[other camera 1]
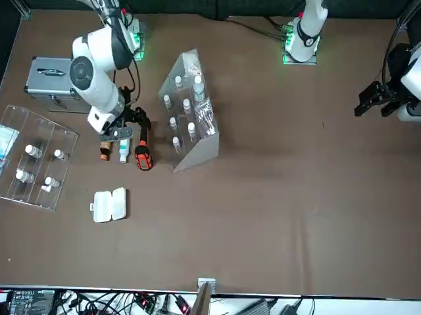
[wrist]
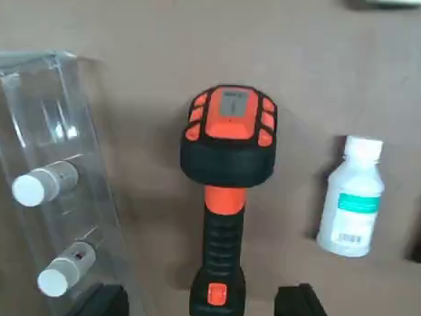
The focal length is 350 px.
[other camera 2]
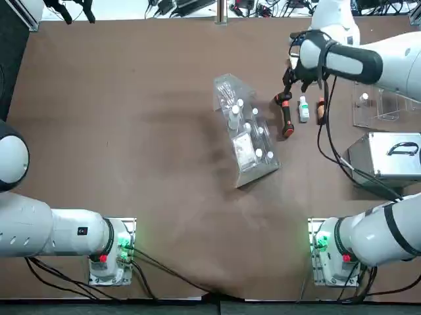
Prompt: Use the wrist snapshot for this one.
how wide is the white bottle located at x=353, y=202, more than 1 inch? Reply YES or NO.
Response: YES

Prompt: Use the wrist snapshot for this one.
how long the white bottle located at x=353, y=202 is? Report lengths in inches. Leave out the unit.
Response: 3.9

